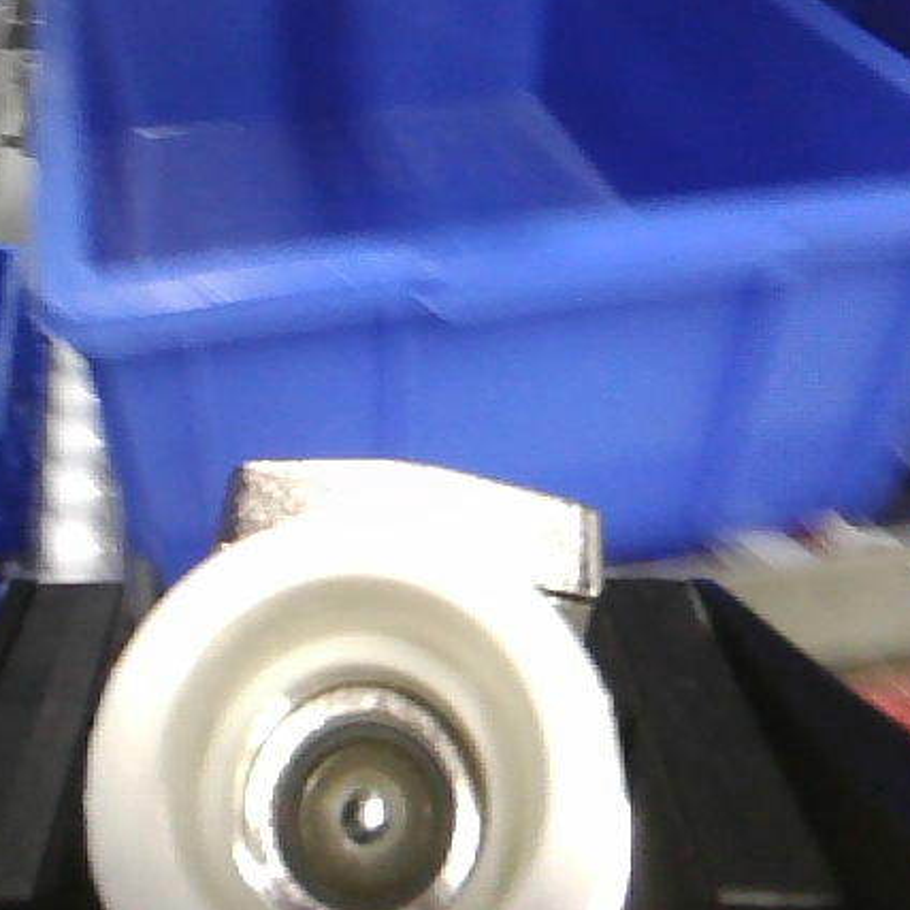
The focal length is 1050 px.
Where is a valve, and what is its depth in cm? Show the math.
Pixel: (361, 746)
Opposite edges: (107, 687), (604, 687)
Size in the image = 604 - 107 = 497 px
Real size ≈ 4.3 cm
Depth = focal length × real size / size in the image = 1050 × 4.3 / 497 = 9.1 cm
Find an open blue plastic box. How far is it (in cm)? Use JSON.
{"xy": [574, 382], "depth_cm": 36.4}
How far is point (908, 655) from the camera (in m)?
0.471
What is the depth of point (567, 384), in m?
0.363
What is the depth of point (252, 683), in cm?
9.6
